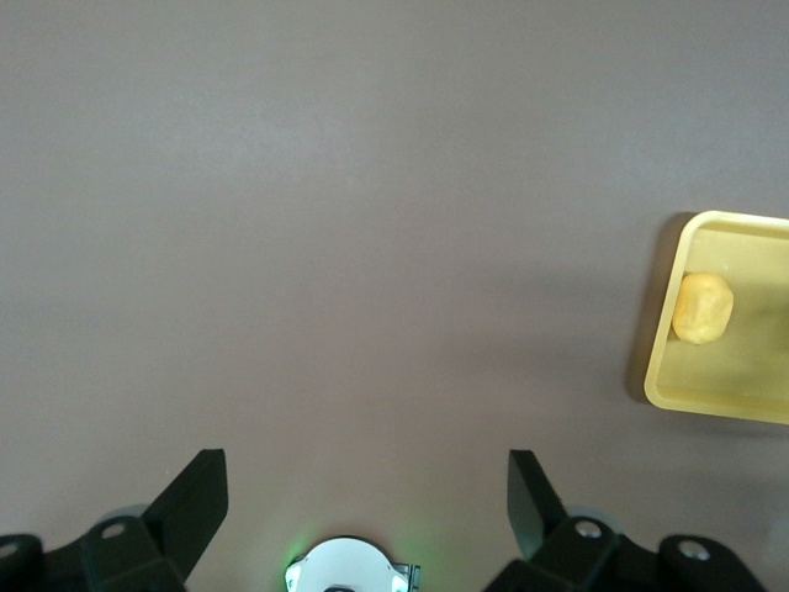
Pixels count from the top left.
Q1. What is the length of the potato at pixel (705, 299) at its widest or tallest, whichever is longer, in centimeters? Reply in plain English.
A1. The real-world length of the potato at pixel (705, 299) comes to approximately 8.6 centimetres.

